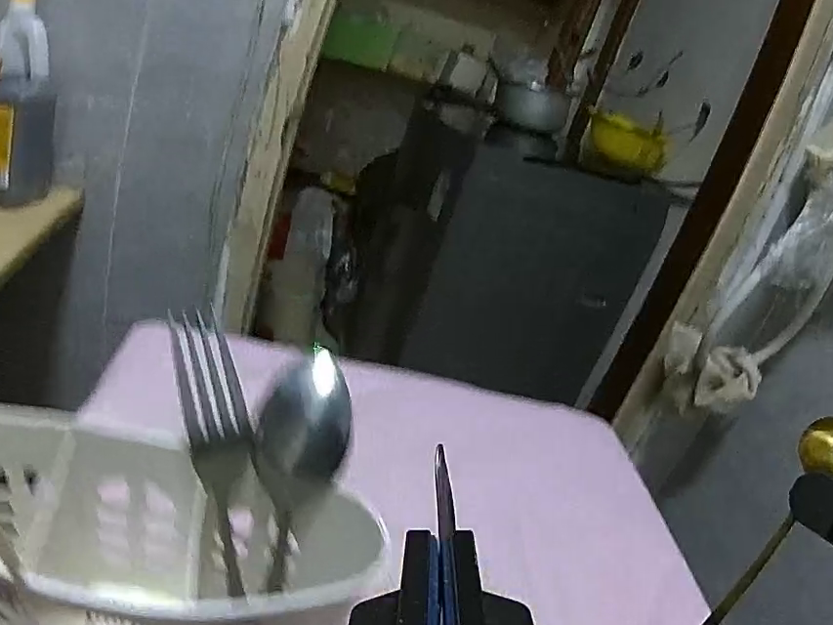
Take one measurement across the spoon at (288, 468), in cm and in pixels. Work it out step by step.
Physical span ≈ 3.0 cm
Edges: (253, 452), (328, 486)
Span in pixels = √((328 - 253)² + (486 - 452)²) = 82 px
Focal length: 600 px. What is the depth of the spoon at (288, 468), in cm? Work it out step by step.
Depth = focal length · physical span / span in pixels = 600 · 3.0 / 82 = 22.0 cm
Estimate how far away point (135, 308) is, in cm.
75.1
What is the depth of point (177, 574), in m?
0.253
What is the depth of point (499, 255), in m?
1.191
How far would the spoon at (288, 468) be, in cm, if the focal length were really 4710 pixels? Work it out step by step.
Depth = focal length · physical span / span in pixels = 4710 · 3.0 / 82 = 172.3 cm
